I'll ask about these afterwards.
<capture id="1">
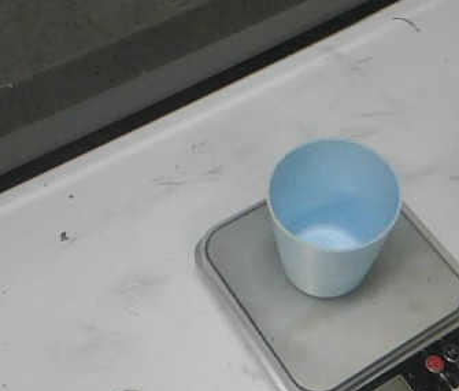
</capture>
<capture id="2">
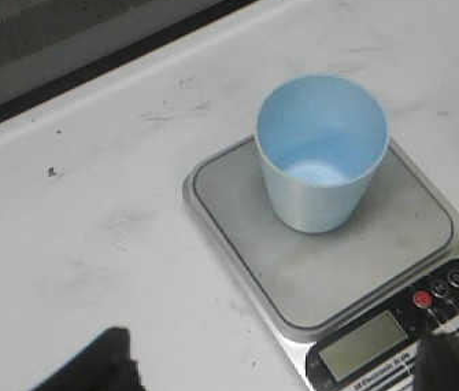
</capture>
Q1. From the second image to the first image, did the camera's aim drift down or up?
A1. up

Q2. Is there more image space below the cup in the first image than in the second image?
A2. no

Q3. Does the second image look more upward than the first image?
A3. no

